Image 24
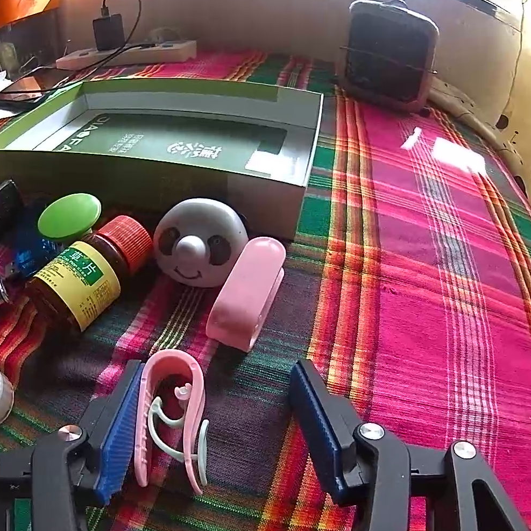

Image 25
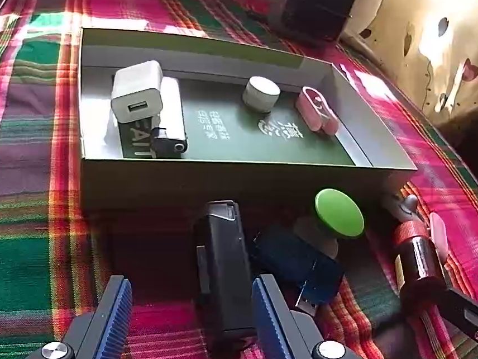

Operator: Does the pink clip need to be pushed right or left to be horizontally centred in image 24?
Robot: Right
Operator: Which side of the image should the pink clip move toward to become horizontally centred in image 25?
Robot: Left
